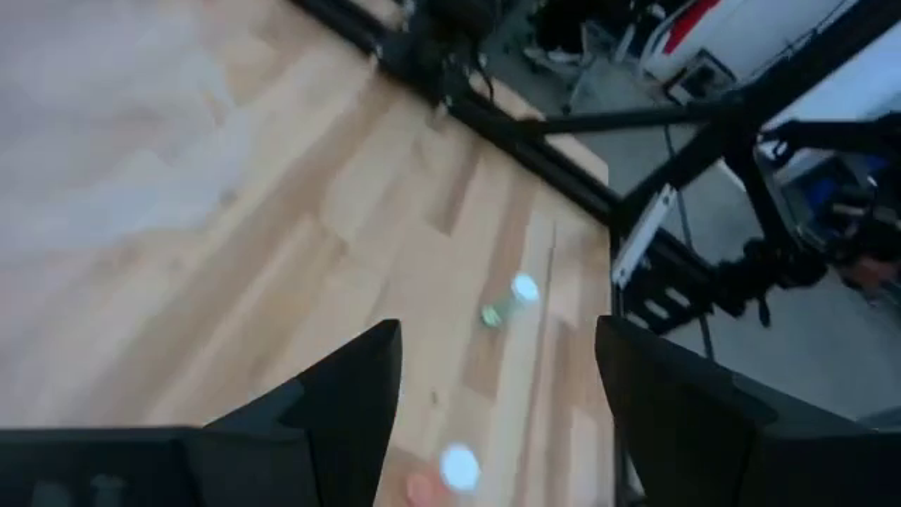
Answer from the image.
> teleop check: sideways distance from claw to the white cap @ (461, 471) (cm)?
left by 0.7 cm
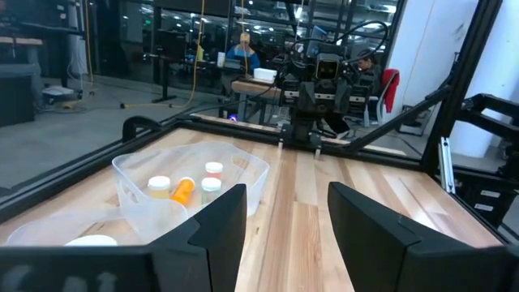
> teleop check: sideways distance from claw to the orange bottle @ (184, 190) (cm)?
left by 13.6 cm
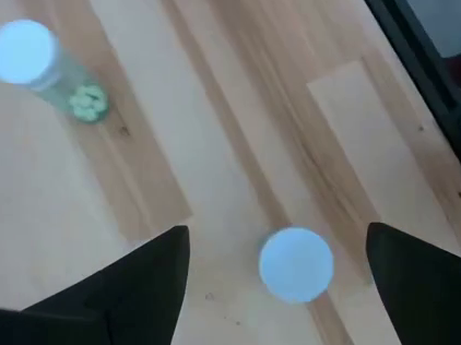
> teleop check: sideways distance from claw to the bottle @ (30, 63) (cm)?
left by 9.3 cm
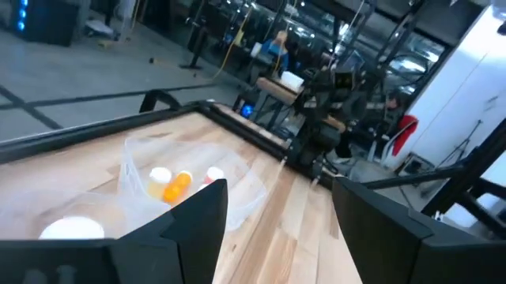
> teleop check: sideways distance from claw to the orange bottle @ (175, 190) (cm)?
left by 13.9 cm
